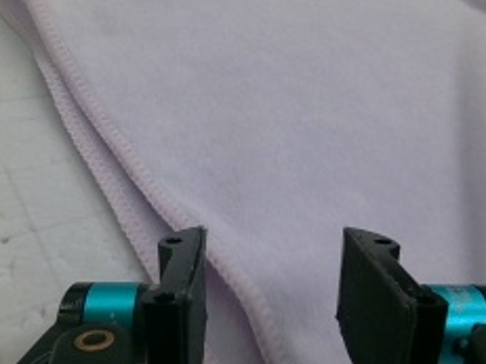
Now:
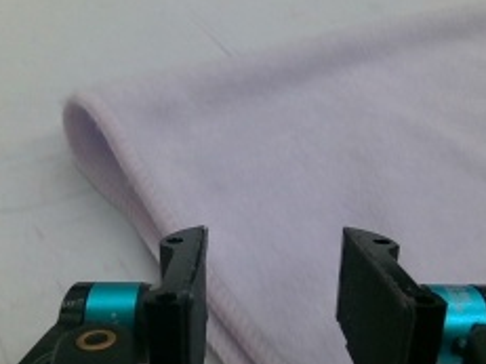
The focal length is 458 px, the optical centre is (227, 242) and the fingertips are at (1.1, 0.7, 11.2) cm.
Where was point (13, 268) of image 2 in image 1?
out of view
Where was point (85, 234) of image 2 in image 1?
[34, 131]
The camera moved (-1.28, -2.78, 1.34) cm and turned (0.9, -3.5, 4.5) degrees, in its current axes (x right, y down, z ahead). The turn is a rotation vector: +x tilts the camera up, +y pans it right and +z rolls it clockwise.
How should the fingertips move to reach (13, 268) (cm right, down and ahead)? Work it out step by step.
Same point in image 1: out of view, so can't triangulate
Depth ≈ 13.2 cm
Right of the camera = (x - centre x) × depth / focal length = (13 - 227) × 13.2 / 458 = -6.2 cm
Down from the camera = (y - centre y) × depth / focal length = (268 - 242) × 13.2 / 458 = 0.7 cm
From the fingertips = (right, down, depth) - fingertips = (-6.2, 0.7, 13.2) - (1.1, 0.7, 11.2) = (-7.3, 0.0, 2.0) cm
Between the fingers? no
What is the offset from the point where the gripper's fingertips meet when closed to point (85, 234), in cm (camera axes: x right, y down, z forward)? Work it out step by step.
Same point in image 1: (34, 131)
Lens distortion: small
With the camera's turn undone = (34, 131) rotated by (-0.9, 3.5, -4.5) degrees = (59, 155)
Parallax in y = 155 - 234 = -79 px
Pixels from centre = 155 - 242 = -87 px
Depth = (focal length × move down - pixels from centre × move ahead) / parallax = (458 × (-2.78) - (-87) × 1.34) / (-79) = (-1273.24 - (-116.58)) / (-79) = -1156.66 / (-79) = 14.6 cm
Right of the camera = (x - centre x) × depth / focal length = (85 - 227) × 14.6 / 458 = -4.5 cm
Down from the camera = (y - centre y) × depth / focal length = (234 - 242) × 14.6 / 458 = -0.3 cm
From the fingertips = (right, down, depth) - fingertips = (-4.5, -0.3, 14.6) - (1.1, 0.7, 11.2) = (-5.6, -1.0, 3.4) cm
Between the fingers? no
